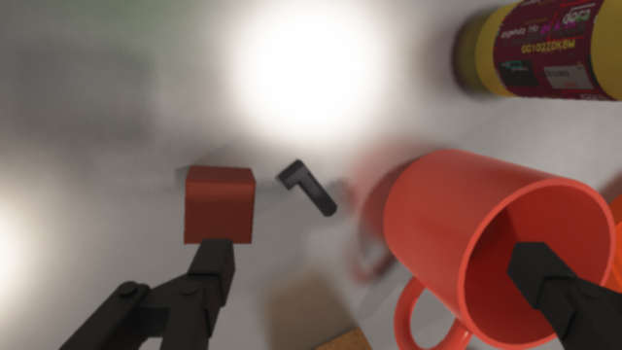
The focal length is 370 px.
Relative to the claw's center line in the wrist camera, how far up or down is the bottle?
Up 0.053m

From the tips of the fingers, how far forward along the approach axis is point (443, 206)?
0.059m

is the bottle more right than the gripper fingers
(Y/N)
Y

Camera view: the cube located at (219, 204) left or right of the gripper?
Left

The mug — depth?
0.165m

